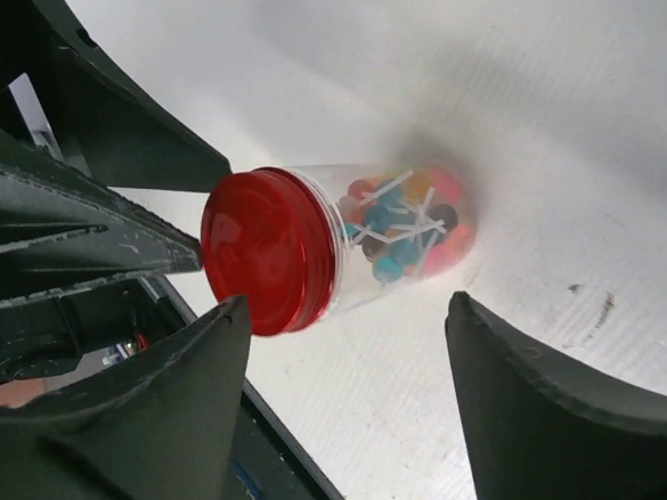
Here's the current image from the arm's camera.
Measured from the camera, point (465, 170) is 10.0 inches away.
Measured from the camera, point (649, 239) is 7.9 inches away.
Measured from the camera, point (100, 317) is 19.9 inches away.
